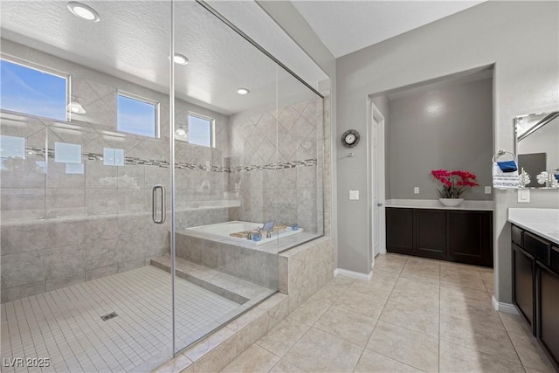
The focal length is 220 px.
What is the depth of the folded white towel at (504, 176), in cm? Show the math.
Endpoints: (506, 160), (506, 188)
Actual span ≈ 25.6 cm
Apparent span = 188 - 160 = 28 px
Depth = focal length · actual span / apparent span = 220 · 25.6 / 28 = 201.1 cm
